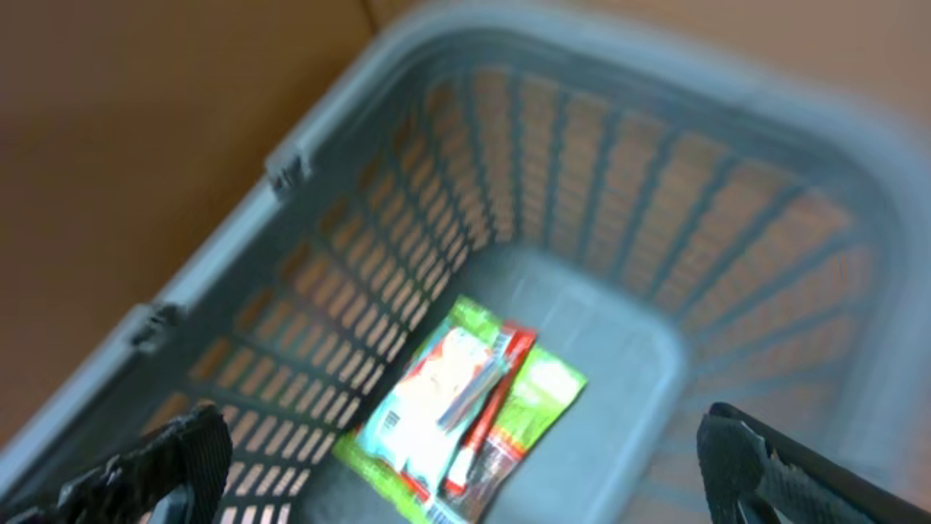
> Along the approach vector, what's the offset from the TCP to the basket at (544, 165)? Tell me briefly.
Approx. 26.8 cm.
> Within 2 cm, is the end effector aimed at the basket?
no
